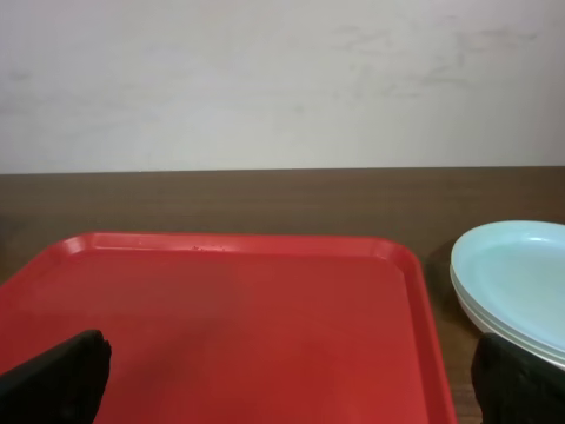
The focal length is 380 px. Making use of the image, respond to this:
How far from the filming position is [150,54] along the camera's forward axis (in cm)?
57.5

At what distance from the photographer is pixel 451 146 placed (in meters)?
0.58

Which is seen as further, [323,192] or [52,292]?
[323,192]

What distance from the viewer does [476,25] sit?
1.618 feet

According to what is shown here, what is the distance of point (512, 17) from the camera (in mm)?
482

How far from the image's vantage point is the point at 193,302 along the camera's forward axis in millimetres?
366

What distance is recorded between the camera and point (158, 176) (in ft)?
2.14

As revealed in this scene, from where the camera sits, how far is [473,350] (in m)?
0.29

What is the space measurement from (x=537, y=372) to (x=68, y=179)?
73.4 cm

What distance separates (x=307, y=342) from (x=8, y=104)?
2.161 feet

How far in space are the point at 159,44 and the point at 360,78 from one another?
30.1 centimetres

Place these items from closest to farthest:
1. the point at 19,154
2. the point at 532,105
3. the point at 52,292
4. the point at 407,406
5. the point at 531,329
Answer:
the point at 407,406
the point at 531,329
the point at 52,292
the point at 532,105
the point at 19,154

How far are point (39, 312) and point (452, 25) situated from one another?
58.8 cm

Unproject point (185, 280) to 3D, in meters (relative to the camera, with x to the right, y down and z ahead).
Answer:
(-0.100, 0.071, 0.395)

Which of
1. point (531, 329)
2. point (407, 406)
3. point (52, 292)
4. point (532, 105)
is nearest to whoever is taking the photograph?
point (407, 406)

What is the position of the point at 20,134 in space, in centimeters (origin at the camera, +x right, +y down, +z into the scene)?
(-46.3, -13.6, 67.7)

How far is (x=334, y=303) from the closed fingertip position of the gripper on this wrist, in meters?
0.27

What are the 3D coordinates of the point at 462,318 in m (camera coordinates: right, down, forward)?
(0.154, 0.091, 0.324)

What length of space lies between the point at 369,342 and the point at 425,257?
0.444 ft

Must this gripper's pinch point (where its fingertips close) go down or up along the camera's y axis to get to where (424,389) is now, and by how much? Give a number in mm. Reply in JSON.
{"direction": "down", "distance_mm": 90}

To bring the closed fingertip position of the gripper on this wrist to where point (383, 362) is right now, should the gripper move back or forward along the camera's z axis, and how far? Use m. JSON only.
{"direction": "forward", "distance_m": 0.195}

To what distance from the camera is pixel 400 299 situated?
34.8cm

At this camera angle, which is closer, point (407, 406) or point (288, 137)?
point (407, 406)

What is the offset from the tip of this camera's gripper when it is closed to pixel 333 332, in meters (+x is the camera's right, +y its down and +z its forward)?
(0.042, 0.067, 0.225)

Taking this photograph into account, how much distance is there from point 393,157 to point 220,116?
28.1 centimetres

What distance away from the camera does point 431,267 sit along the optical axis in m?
0.38
